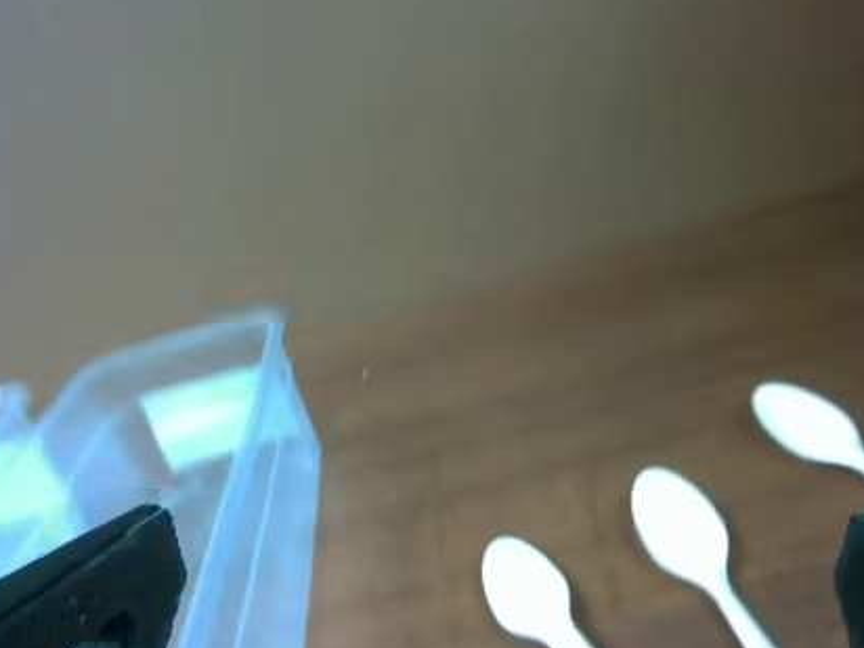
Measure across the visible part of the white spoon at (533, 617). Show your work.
Actual size ≈ 3.1 cm
Endpoints: (508, 631), (571, 598)
Apparent size = √((571 - 508)² + (631 - 598)²) = 71 px
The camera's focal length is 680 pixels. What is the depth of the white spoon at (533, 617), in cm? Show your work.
Depth = focal length × actual size / apparent size = 680 × 3.1 / 71 = 29.7 cm
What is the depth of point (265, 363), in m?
0.366
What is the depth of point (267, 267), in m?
0.599
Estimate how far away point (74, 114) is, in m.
0.523
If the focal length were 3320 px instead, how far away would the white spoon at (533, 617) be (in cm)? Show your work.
Depth = focal length × actual size / apparent size = 3320 × 3.1 / 71 = 145.0 cm
